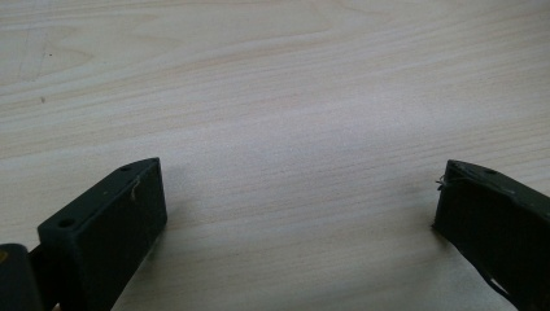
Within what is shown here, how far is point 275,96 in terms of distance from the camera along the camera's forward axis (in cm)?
12.3

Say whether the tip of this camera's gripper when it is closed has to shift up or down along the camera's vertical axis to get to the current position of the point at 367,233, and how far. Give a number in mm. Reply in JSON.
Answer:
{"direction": "down", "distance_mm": 20}

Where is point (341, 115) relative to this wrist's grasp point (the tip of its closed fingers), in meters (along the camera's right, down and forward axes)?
(0.018, -0.024, 0.005)

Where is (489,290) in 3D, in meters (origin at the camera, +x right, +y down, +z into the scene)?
(0.063, 0.040, 0.082)

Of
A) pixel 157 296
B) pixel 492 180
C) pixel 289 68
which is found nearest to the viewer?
pixel 492 180

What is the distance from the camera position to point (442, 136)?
0.114m

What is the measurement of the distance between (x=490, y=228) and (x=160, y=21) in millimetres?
160

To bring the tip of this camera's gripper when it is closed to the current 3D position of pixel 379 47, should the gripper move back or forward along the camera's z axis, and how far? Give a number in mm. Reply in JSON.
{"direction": "forward", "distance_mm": 21}

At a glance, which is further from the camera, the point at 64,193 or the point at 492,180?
the point at 64,193

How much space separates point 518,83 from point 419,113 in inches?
1.98

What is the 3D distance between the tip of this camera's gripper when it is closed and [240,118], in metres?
0.034

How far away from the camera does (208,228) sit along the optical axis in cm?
10.0

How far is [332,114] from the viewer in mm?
119

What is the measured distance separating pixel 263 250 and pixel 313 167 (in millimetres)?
36

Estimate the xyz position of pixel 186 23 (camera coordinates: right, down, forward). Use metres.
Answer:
(-0.045, -0.067, 0.142)

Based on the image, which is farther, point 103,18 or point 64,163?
point 103,18

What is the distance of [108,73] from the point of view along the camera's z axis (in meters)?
0.130

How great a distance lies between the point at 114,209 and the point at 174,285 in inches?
1.66

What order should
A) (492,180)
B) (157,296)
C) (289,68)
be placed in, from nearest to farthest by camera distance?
1. (492,180)
2. (157,296)
3. (289,68)

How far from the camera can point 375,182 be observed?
107 mm

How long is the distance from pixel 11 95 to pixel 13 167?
0.124 ft

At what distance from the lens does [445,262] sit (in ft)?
0.313

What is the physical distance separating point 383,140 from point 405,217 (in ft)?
0.102

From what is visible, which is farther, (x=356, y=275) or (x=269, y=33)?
(x=269, y=33)

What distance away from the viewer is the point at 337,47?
5.29 inches

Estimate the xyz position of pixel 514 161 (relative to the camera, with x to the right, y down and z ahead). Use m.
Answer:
(0.094, 0.002, 0.109)

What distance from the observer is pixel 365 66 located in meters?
0.129
